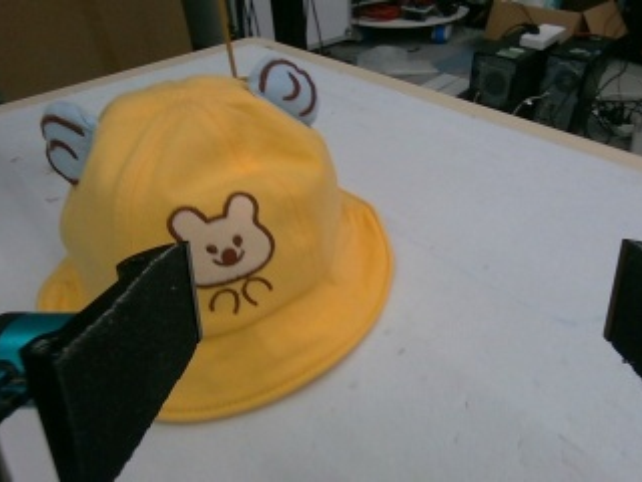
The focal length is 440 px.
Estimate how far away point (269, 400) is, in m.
0.213
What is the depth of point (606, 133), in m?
1.710
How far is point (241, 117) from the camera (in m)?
0.217
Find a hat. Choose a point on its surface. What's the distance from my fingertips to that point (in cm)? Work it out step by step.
Where the fingertips would meet: pixel (389, 265), depth: about 11.2 cm
Hat: pixel (197, 165), depth: about 19.6 cm
Forward = object depth - fingertip depth = 19.6 - 11.2 = 8.4 cm
Right of the fingertips: about -7.9 cm
Down from the fingertips: about -4.0 cm
Total distance = sqrt(forward^2 + right^2 + down^2) = sqrt(8.4^2 + (-7.9)^2 + (-4.0)^2) = 12.2 cm
